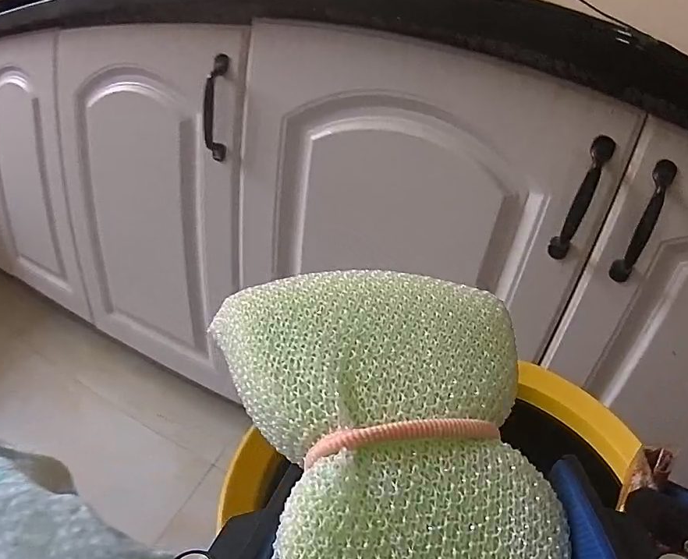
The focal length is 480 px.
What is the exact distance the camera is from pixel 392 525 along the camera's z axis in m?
0.079

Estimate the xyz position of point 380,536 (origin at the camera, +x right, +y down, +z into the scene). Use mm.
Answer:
(5, 46, 78)

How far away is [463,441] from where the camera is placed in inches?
3.63

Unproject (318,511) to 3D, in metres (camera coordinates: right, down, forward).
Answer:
(-0.006, 0.042, 0.082)

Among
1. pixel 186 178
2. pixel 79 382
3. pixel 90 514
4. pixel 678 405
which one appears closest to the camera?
pixel 90 514

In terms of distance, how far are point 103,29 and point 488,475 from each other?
0.697m

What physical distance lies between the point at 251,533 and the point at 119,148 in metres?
0.665

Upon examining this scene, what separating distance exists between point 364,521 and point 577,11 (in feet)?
3.105

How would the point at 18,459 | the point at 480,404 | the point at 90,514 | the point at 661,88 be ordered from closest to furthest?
the point at 480,404 < the point at 90,514 < the point at 18,459 < the point at 661,88

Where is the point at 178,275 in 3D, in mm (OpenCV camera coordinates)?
(-248, -12, 691)

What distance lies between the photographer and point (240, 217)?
580 millimetres

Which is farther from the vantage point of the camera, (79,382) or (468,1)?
(79,382)

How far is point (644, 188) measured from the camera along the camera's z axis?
1.151 ft

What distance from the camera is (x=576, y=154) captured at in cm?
37.2

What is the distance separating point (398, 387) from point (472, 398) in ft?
0.056

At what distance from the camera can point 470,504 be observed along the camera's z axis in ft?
0.269

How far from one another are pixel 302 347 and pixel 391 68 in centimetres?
37.4

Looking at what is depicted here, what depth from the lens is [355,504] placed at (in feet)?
0.270

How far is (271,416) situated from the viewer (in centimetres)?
10.0

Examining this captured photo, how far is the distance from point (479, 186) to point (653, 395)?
29.5 cm

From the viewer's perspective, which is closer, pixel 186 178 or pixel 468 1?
pixel 468 1

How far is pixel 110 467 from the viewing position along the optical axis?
0.776 meters

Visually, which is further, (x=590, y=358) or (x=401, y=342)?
(x=590, y=358)
